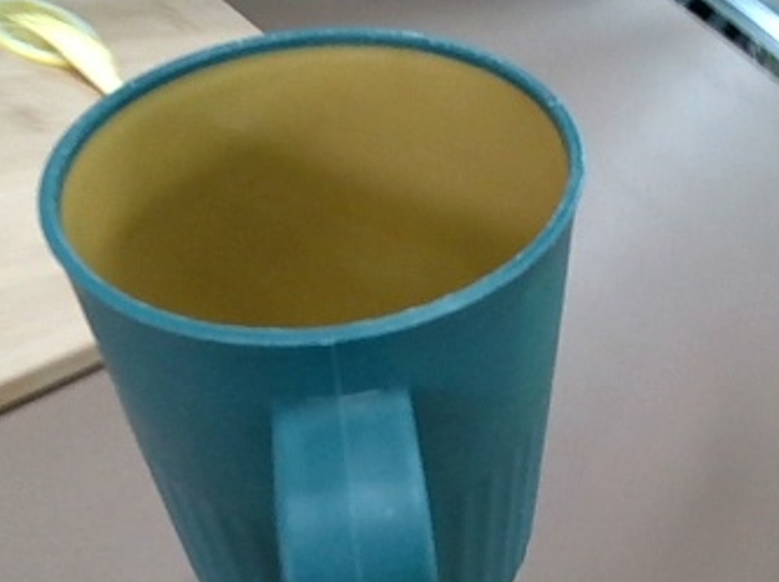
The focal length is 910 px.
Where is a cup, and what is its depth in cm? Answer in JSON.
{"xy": [309, 225], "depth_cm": 17.7}
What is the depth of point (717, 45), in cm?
128.3
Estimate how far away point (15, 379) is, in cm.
30.4
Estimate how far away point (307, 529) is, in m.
0.103
